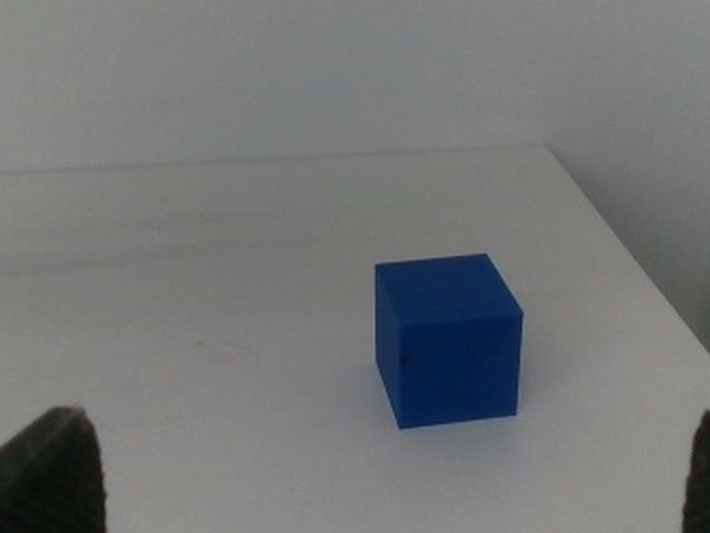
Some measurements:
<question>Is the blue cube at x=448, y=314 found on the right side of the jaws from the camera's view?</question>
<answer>yes</answer>
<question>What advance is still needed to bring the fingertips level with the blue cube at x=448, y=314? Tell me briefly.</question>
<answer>9.7 inches or so.</answer>
